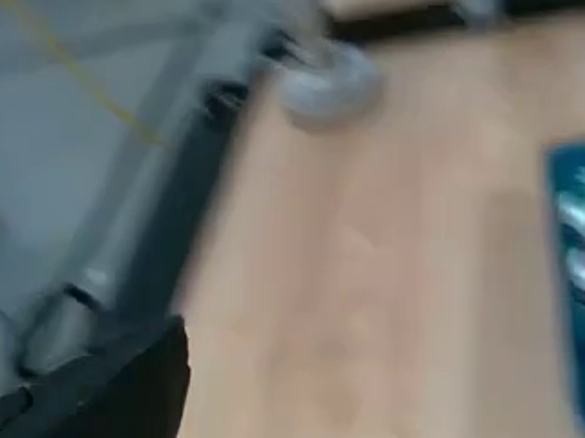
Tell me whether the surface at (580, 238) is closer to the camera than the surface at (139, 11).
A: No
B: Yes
B: Yes
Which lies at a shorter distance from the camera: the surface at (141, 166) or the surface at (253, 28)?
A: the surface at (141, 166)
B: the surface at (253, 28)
A: the surface at (141, 166)
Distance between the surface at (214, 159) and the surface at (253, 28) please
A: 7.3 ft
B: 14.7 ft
A: 7.3 ft
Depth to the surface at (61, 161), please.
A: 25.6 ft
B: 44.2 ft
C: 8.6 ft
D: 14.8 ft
C: 8.6 ft
